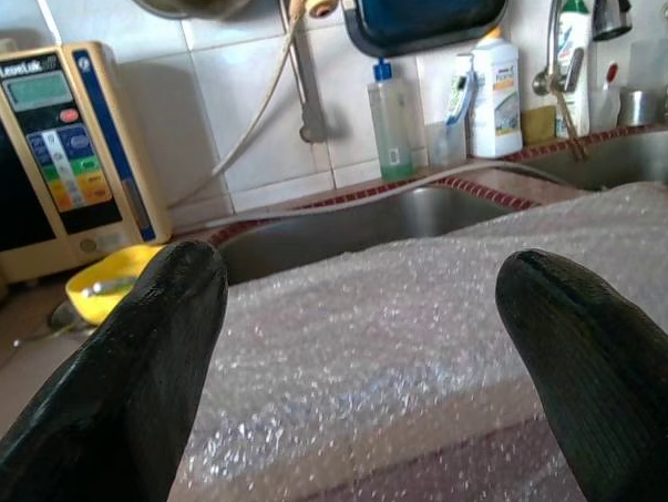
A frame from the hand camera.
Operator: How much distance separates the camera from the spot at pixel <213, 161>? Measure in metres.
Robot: 0.765 metres, roughly.
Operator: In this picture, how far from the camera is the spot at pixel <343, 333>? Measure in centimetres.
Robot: It's about 32.3 centimetres away.
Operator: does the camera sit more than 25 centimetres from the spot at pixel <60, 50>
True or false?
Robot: True
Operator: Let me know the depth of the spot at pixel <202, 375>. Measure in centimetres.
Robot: 9.0 centimetres, roughly.
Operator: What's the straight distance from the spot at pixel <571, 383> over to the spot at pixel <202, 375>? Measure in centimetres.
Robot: The distance is about 6.9 centimetres.
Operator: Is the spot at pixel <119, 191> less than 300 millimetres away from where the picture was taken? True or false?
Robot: False
